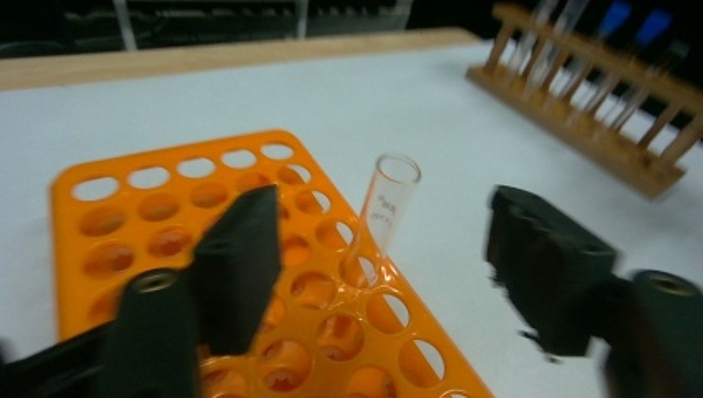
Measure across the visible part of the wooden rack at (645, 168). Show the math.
Actual size ≈ 21.4 cm
Edges: (491, 52), (686, 150)
Size in pixels = sqrt((686 - 491)^2 + (150 - 52)^2) = 218 px
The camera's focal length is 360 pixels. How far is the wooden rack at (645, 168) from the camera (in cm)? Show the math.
Depth = focal length * actual size / size in pixels = 360 * 21.4 / 218 = 35.3 cm
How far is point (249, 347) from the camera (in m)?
0.075
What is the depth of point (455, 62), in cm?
48.2
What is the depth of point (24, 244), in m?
0.191
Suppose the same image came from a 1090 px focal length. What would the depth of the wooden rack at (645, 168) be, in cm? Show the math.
Depth = focal length * actual size / size in pixels = 1090 * 21.4 / 218 = 107.0 cm
